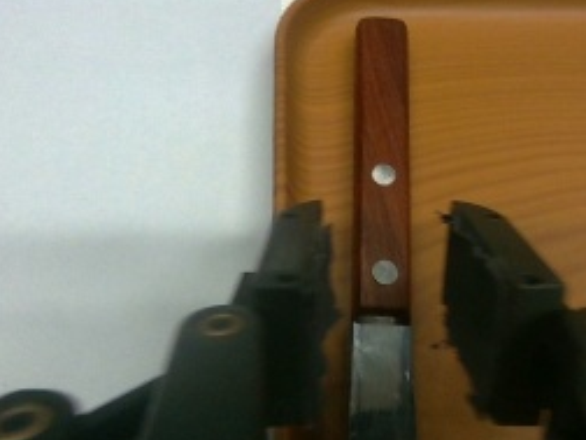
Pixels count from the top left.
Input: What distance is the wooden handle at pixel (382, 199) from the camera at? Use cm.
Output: Somewhere near 12.7 centimetres.
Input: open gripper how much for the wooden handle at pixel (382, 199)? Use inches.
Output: That'd be about 0.5 inches.
